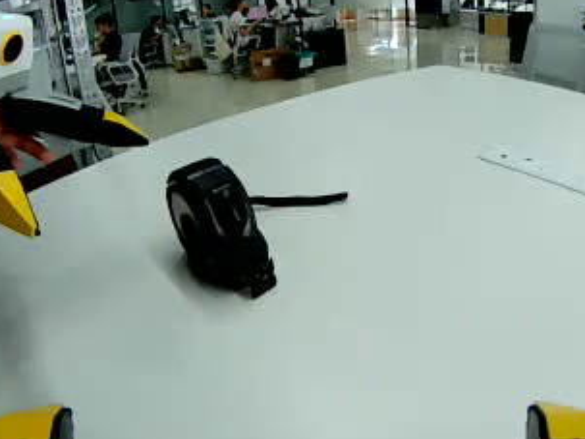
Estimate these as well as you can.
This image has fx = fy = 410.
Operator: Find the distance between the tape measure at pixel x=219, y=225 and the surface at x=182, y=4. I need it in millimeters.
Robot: approximately 6385 millimeters
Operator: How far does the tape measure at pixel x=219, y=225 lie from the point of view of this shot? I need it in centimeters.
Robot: approximately 28.2 centimeters
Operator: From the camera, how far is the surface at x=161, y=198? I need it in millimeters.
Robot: approximately 458 millimeters
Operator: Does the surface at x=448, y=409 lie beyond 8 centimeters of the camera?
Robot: yes
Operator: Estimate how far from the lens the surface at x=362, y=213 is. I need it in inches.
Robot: approximately 15.1 inches
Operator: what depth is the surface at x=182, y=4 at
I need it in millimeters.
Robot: approximately 5501 millimeters
